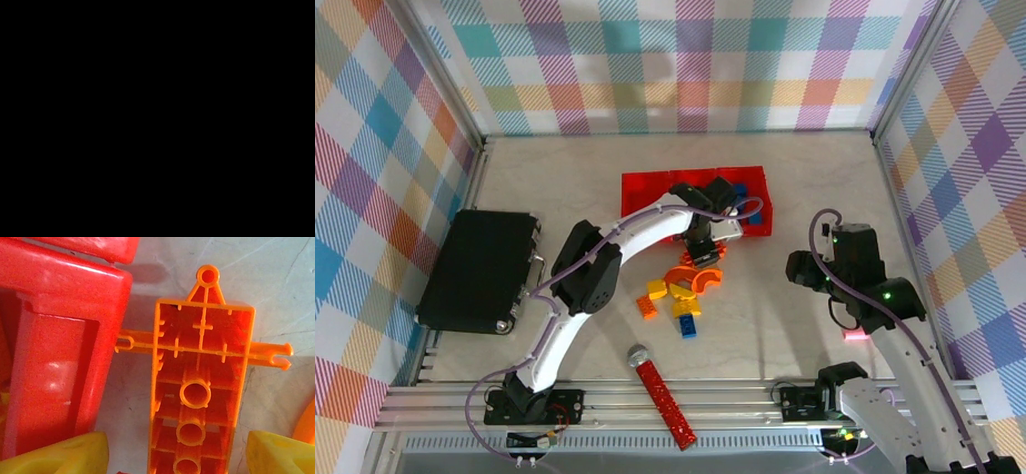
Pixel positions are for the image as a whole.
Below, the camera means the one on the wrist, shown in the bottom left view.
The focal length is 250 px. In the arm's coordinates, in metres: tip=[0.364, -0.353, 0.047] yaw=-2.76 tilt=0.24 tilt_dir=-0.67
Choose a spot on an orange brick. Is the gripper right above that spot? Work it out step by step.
Orange brick: pixel (200, 400)
Where the gripper would land: (177, 441)
Error right in the picture ≈ 0.008 m
Error up in the picture ≈ 0.018 m
Picture right, in the arm's axes = (cos(yaw), sin(yaw)) = (cos(-2.76), sin(-2.76)) = (-0.928, -0.372)
Picture up, in the arm's axes = (-sin(yaw), cos(yaw)) = (0.372, -0.928)
Move = error right × picture right + error up × picture up = 0.008 × (-0.928, -0.372) + 0.018 × (0.372, -0.928) = (-0.001, -0.020) m
New position = tip + move = (0.364, -0.353) + (-0.001, -0.020) = (0.363, -0.373) m
Distance to move = √((-0.001)² + (-0.020)²) = 0.02002 m
Lined up (within 0.02 m)? 0.02002 ≥ 0.02, so no
